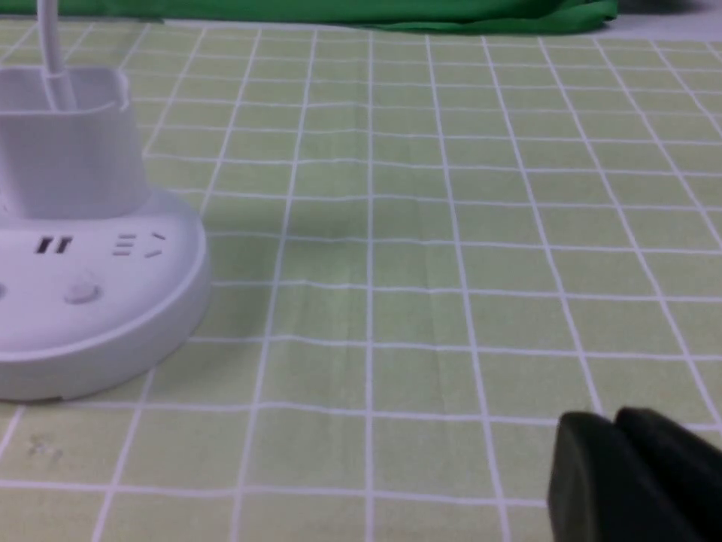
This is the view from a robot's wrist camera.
- Report the depth value at the surface at column 451, row 448. Report lengths in mm. Number only.
= 281
- How far back from the lens is the surface at column 507, row 47? Report lengths in mm. Number only.
= 602
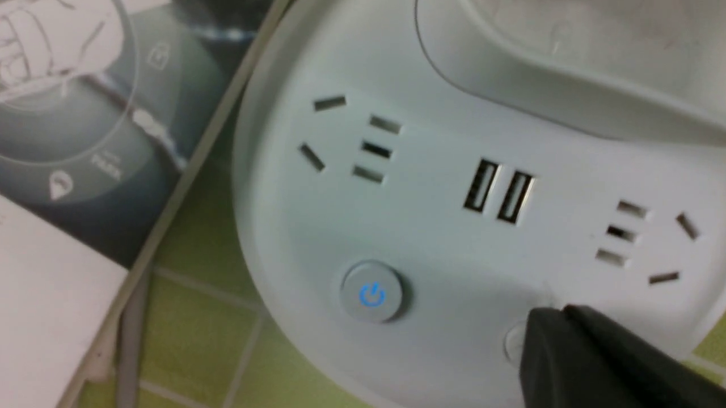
- Report the depth value at the surface at column 312, row 212. Report lengths in mm. Number only.
= 142
- How far back from the lens is the surface at column 80, row 327? Report lengths in mm. Number only.
= 132
